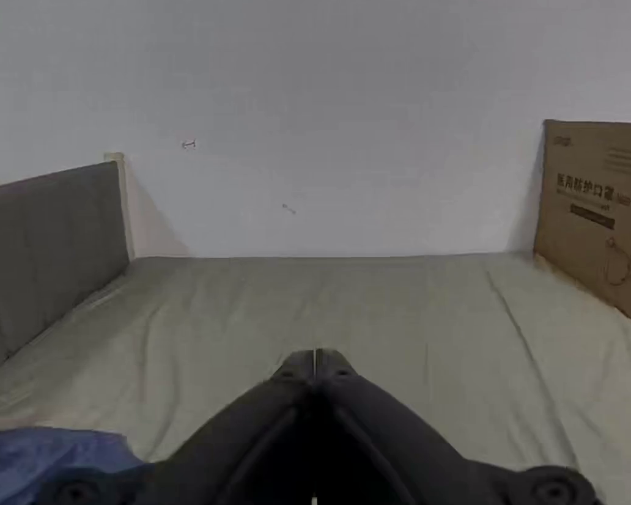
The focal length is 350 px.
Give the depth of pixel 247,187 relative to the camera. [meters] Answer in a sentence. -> From the lens, pixel 247,187 is about 1.108 m away.
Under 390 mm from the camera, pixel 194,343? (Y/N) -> N.
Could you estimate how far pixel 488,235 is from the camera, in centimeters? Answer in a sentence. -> Pixel 488,235 sits 115.2 cm from the camera.
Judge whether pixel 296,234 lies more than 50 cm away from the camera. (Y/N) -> Y.
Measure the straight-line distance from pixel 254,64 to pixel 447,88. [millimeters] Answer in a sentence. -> The distance separating pixel 254,64 and pixel 447,88 is roughly 629 mm.
